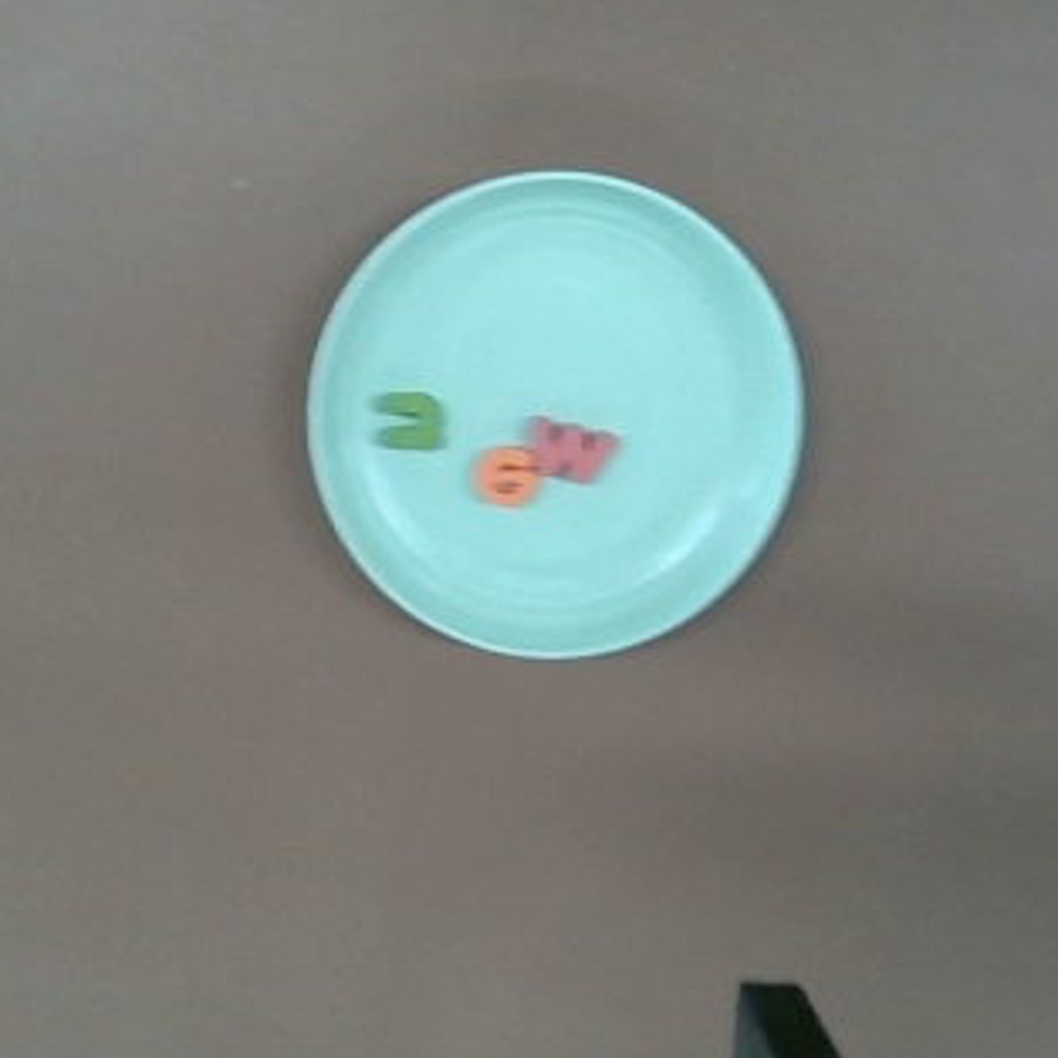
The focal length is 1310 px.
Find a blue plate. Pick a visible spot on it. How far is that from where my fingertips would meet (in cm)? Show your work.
Where the fingertips would meet: at (365, 1012), depth ≈ 16.4 cm
Blue plate: at (566, 295), depth ≈ 54.2 cm
Forward = object depth - fingertip depth = 54.2 - 16.4 = 37.8 cm
Right of the fingertips ≈ 5.8 cm
Down from the fingertips ≈ -15.9 cm
Straight-line distance = √(forward² + right² + down²) = √(37.8² + 5.8² + (-15.9)²) = 41.4 cm
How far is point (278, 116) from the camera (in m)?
0.535
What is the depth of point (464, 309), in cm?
54.4
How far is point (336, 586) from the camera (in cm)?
57.7
